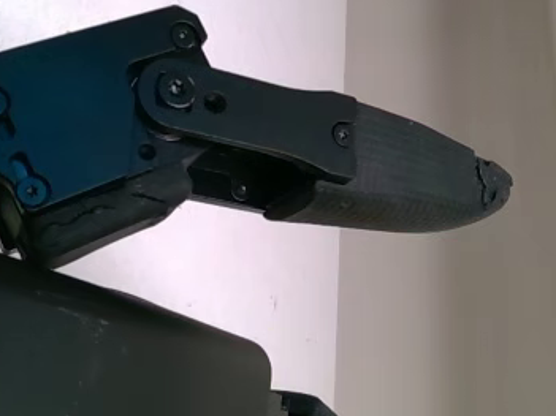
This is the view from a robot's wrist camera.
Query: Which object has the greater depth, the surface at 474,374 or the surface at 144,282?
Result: The surface at 474,374
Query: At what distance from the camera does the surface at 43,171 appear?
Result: About 7.5cm
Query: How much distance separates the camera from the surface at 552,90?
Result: About 80.6cm
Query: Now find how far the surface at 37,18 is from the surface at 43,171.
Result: About 21.7cm
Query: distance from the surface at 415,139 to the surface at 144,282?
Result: About 25.5cm
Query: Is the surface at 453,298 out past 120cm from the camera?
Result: No
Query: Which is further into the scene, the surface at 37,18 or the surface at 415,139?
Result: The surface at 37,18
